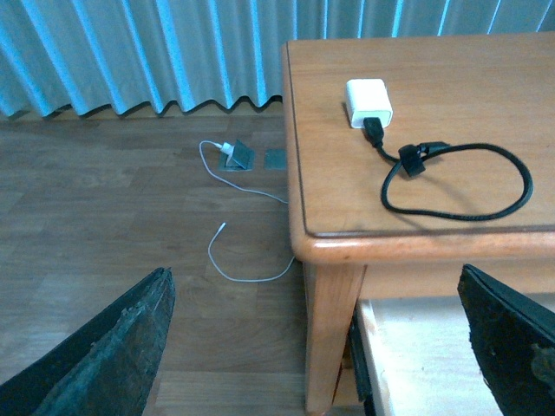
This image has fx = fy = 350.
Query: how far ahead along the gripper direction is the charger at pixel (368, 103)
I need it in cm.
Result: 25.3 centimetres
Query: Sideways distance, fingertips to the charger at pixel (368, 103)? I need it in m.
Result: 0.078 metres to the right
